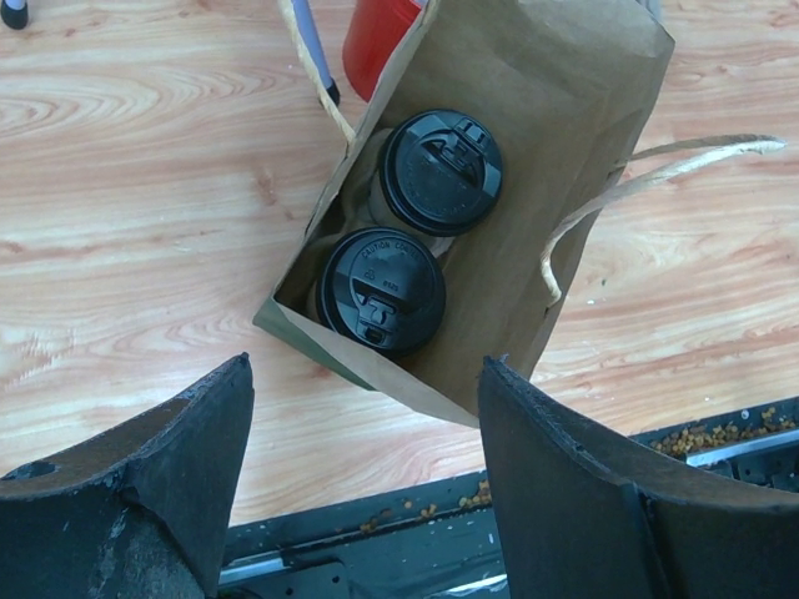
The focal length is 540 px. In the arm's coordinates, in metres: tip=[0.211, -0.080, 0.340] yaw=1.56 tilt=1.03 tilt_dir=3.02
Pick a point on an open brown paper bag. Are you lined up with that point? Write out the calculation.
Open brown paper bag: at (568, 100)
Spot straight below the gripper: (295, 370)
Offset right in the picture ≈ 0.147 m
Offset up in the picture ≈ 0.164 m
Picture right, in the arm's axes = (cos(yaw), sin(yaw)) = (cos(1.56), sin(1.56)) = (0.011, 1.000)
Picture up, in the arm's axes = (-sin(yaw), cos(yaw)) = (-1.000, 0.011)
Move = offset right × picture right + offset up × picture up = 0.147 × (0.011, 1.000) + 0.164 × (-1.000, 0.011) = (-0.162, 0.149) m
New position = tip + move = (0.211, -0.080) + (-0.162, 0.149) = (0.049, 0.069) m
Distance to move = √((-0.162)² + 0.149²) = 0.220 m
Lined up (within 0.02 m)? 0.220 ≥ 0.02, so no
